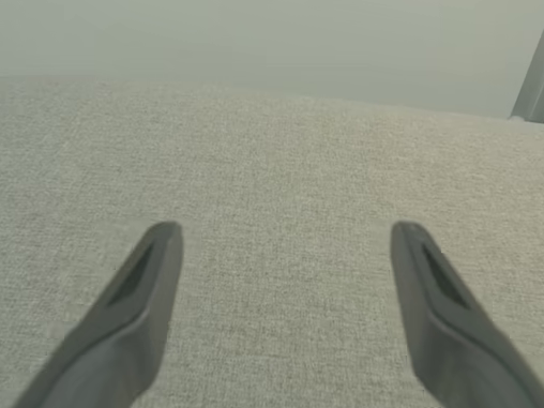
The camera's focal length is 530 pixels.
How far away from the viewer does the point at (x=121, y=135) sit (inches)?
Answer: 14.0 inches.
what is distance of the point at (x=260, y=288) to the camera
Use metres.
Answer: 0.245 metres.
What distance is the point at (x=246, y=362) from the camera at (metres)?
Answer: 0.213 metres.
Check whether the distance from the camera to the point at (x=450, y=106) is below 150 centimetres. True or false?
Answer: True.
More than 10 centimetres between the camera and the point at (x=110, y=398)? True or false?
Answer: False.
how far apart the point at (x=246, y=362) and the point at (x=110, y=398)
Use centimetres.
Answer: 14.7 centimetres.
